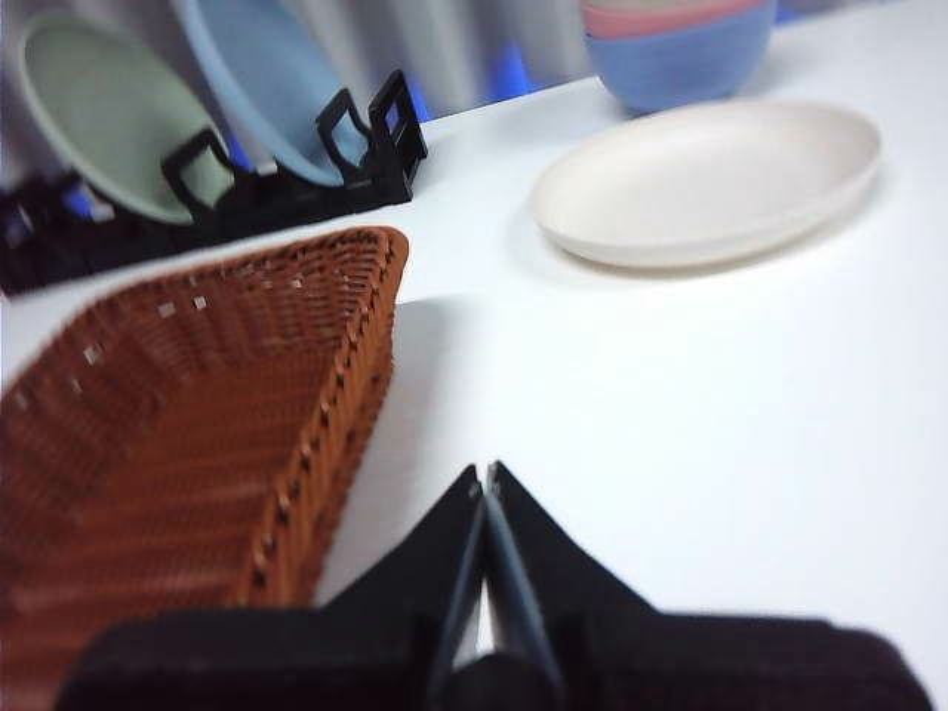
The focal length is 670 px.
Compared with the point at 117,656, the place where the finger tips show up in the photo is higher.
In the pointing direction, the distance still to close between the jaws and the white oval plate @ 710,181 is 34 centimeters.
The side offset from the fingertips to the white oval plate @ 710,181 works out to 15 centimeters to the right.
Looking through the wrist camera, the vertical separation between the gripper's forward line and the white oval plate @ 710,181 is 2 centimeters up.
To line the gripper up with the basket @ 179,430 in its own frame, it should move 17 centimeters to the left and 10 centimeters down.
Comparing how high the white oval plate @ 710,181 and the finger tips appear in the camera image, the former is higher.
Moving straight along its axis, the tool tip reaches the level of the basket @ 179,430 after 22 centimeters.
